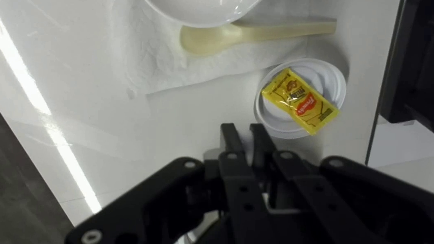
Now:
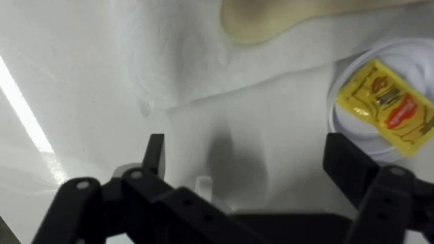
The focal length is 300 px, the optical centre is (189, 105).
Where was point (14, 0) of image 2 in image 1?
[48, 22]
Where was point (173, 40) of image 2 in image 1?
[150, 51]
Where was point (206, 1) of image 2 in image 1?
[172, 28]
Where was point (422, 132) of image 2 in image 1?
[320, 119]
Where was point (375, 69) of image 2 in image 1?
[288, 75]
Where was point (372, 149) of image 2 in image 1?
[288, 128]
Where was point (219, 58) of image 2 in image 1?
[181, 64]
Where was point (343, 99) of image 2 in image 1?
[267, 94]
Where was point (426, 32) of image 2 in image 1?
[324, 52]
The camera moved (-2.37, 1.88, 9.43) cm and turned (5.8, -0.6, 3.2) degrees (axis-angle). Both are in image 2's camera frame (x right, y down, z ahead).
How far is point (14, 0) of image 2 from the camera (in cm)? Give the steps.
In image 1: (48, 22)
Lens distortion: small
With the camera's turn undone = (48, 22) rotated by (-5.8, 0.6, -3.2) degrees = (51, 62)
Parallax in y = 62 − 0 = 62 px
Pixels from centre = 62 − 105 = -43 px
Depth = (focal length × move down − pixels from centre × move ahead) ÷ parallax = (300 × 1.88 − (-43) × 9.43) ÷ 62 = (564 − (-405.49)) ÷ 62 = 969.49 ÷ 62 = 15.6 cm
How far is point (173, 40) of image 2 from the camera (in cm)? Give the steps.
In image 1: (150, 51)
Lens distortion: small
With the camera's turn undone = (150, 51) rotated by (-5.8, 0.6, -3.2) degrees = (152, 84)
Parallax in y = 84 − 40 = 44 px
Pixels from centre = 84 − 105 = -21 px
Depth = (focal length × move down − pixels from centre × move ahead) ÷ parallax = (300 × 1.88 − (-21) × 9.43) ÷ 44 = (564 − (-198.03)) ÷ 44 = 762.03 ÷ 44 = 17.3 cm
